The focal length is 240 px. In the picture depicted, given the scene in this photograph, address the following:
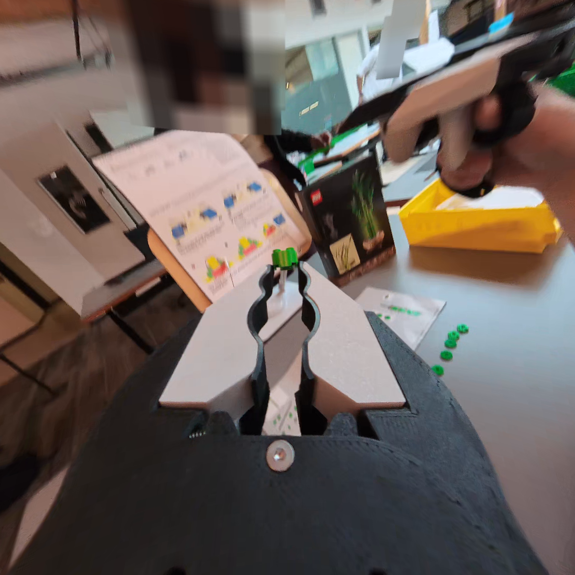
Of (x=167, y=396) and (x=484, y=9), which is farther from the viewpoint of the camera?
(x=484, y=9)

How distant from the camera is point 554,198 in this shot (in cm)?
20.0

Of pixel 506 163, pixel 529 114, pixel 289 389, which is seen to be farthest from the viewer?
pixel 289 389

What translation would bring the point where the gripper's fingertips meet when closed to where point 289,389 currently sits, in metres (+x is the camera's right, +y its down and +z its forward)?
(0.004, 0.204, 0.296)

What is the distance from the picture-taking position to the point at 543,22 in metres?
0.149

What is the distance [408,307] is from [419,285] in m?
0.073

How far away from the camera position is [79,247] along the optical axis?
357.9cm

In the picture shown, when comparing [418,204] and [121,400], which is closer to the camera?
[121,400]

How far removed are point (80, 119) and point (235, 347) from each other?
16.003 ft

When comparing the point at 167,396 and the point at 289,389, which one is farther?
the point at 289,389

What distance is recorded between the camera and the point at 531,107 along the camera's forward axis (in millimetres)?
151

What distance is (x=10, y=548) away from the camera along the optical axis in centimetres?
124.2

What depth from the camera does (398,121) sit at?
0.140 metres

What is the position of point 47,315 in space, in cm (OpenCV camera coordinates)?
(-395.6, 46.1, 397.6)

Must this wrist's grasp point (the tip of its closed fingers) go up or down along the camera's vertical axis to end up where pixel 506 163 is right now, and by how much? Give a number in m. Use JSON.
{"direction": "up", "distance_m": 0.090}

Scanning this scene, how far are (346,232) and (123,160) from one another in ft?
1.717

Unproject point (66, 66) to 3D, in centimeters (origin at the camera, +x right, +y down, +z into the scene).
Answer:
(-280.4, -280.4, 306.2)

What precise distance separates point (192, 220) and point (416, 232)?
55.0 centimetres

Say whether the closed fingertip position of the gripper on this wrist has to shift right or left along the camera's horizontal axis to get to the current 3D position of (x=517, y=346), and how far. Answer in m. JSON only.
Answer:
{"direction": "right", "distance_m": 0.333}

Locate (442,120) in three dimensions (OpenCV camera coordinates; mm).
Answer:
(99, -106, 154)

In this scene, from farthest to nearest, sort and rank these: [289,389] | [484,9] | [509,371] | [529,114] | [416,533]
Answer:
[484,9], [289,389], [509,371], [529,114], [416,533]

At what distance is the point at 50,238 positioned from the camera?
3.384 meters

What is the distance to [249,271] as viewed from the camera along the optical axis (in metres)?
0.550

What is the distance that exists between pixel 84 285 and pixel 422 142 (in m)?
4.739

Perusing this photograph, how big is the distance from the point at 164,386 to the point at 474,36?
7.295 metres

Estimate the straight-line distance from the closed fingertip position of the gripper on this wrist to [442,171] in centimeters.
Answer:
17.9

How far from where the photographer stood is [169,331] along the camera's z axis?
99.35 inches
